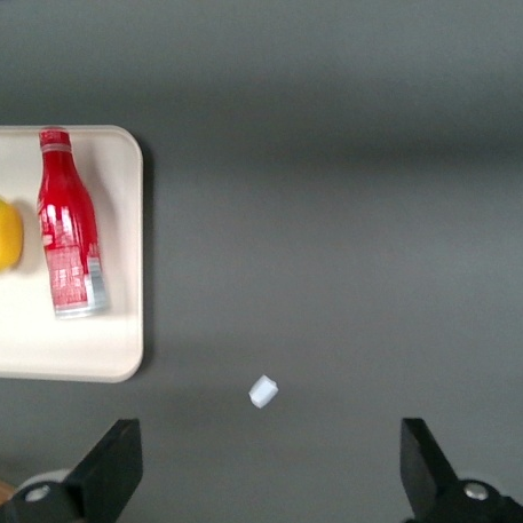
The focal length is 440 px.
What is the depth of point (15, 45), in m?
0.472
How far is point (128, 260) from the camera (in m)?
0.473
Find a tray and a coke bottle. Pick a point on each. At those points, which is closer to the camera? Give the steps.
Tray: at (38, 343), depth ~ 48.4 cm
Coke bottle: at (66, 238), depth ~ 43.7 cm
Depths: 43.7 < 48.4
Closer: coke bottle
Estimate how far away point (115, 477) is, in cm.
12.1
